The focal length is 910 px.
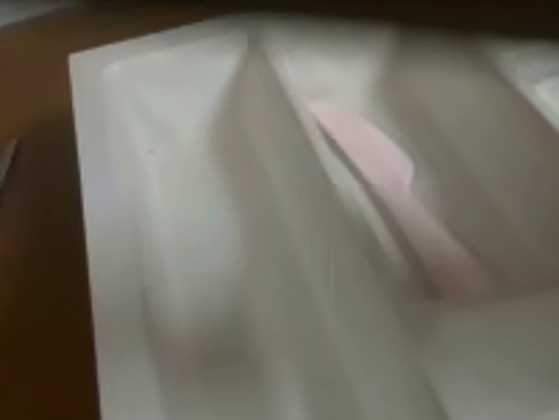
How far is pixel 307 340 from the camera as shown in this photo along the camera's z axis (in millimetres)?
338

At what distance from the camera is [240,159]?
41.5cm

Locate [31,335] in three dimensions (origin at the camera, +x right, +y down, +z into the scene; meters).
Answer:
(-0.100, 0.050, 0.357)

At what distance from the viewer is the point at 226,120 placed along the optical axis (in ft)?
1.37

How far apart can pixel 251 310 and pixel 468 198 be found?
101 mm

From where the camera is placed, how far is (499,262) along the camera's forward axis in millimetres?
354

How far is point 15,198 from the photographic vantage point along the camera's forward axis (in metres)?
0.43

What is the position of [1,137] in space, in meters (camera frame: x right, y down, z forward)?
(-0.153, -0.039, 0.479)

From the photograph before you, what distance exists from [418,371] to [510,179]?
0.14m

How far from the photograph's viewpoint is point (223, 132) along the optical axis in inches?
16.57

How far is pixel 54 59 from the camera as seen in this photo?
1.776 feet

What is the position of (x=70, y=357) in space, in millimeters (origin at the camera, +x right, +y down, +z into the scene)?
(-81, 57, 345)

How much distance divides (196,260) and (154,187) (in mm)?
58

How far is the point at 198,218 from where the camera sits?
0.40 m

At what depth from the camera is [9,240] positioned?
40.7 cm

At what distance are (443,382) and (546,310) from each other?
51 millimetres

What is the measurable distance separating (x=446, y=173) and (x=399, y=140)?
0.04 m
